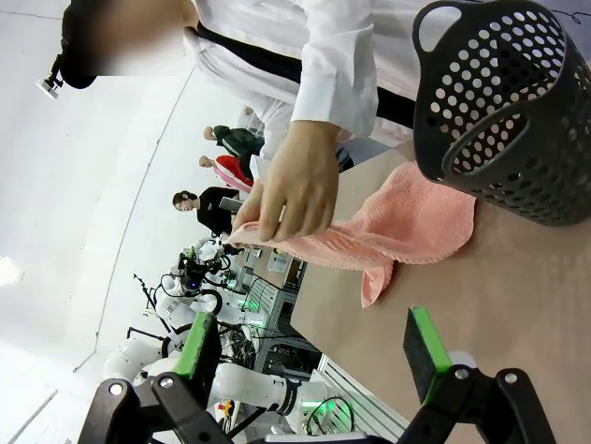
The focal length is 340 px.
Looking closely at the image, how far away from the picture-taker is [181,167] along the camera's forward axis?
15.609 ft

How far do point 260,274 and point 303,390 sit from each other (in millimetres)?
1564

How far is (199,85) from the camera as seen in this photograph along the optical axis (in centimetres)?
477.3

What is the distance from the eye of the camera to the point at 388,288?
701 millimetres

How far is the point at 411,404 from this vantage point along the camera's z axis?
1.617 feet

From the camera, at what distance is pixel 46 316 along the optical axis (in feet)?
13.282

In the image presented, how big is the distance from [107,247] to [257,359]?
134.18 inches

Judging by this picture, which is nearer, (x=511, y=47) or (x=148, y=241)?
(x=511, y=47)

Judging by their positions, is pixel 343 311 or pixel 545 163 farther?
pixel 343 311

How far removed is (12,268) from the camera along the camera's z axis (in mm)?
3788

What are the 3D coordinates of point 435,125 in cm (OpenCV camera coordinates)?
(18.7, -12.9, 41.6)

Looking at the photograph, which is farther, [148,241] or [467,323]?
[148,241]

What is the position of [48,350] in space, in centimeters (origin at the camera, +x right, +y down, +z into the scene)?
(-392.5, 201.2, 405.8)

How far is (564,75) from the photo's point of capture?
0.569 feet

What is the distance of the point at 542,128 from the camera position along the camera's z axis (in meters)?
0.208

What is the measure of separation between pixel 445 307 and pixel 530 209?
0.257 meters

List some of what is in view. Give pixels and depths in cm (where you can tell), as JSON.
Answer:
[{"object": "towel", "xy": [399, 227], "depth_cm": 68.8}, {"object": "dark basket", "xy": [512, 99]}]

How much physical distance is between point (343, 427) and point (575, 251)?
82.8cm
